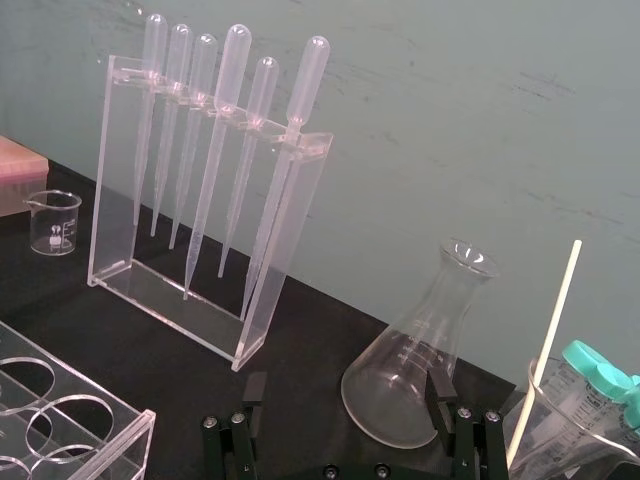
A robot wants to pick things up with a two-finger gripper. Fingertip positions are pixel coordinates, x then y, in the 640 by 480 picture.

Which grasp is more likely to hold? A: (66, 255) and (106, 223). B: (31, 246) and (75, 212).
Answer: B

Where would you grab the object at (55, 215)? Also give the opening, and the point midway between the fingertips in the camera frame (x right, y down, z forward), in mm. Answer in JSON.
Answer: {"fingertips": [[10, 226], [93, 229]], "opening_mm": 63, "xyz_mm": [-247, -17, 357]}

